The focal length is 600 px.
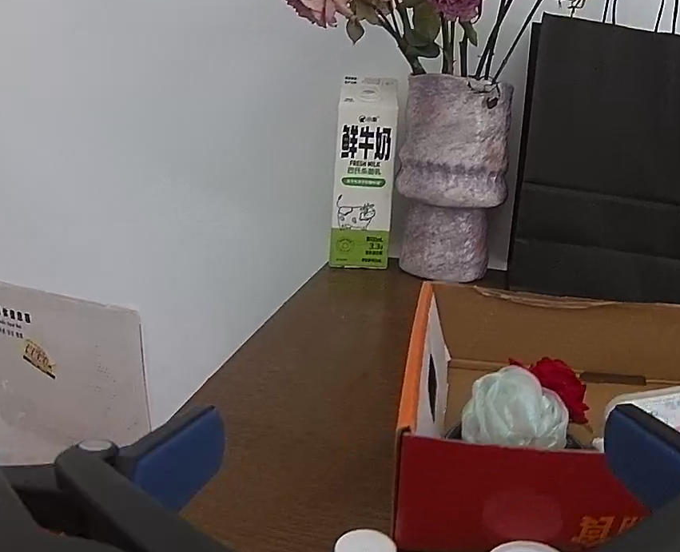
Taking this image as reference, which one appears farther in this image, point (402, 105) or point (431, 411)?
point (402, 105)

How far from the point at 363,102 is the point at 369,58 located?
0.372 ft

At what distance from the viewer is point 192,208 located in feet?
2.925

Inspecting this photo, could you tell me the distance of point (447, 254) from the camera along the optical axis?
69.8 centimetres

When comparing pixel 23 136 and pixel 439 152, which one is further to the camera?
pixel 23 136

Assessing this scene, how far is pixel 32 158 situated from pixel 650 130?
974 mm

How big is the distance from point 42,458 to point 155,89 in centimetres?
83.0

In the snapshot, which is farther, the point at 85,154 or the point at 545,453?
the point at 85,154

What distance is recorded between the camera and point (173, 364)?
98.1 cm

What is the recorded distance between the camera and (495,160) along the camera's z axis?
65.6cm

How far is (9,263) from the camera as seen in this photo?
1.033 meters

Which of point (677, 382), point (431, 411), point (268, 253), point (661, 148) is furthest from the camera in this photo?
point (268, 253)

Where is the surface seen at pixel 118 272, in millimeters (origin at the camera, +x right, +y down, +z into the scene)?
(-375, -5, 962)

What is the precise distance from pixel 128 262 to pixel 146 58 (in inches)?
12.95

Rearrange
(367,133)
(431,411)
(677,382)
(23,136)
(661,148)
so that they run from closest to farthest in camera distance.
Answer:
(431,411) < (677,382) < (661,148) < (367,133) < (23,136)

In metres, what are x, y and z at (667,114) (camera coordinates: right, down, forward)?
(0.365, -0.183, 0.583)

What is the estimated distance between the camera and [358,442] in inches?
14.63

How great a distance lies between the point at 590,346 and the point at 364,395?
0.611ft

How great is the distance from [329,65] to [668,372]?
57.8 cm

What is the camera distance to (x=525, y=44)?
69.2cm

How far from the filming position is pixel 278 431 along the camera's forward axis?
0.381 meters

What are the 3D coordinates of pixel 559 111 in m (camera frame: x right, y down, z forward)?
(0.243, -0.185, 0.619)

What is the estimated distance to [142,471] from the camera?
105 millimetres
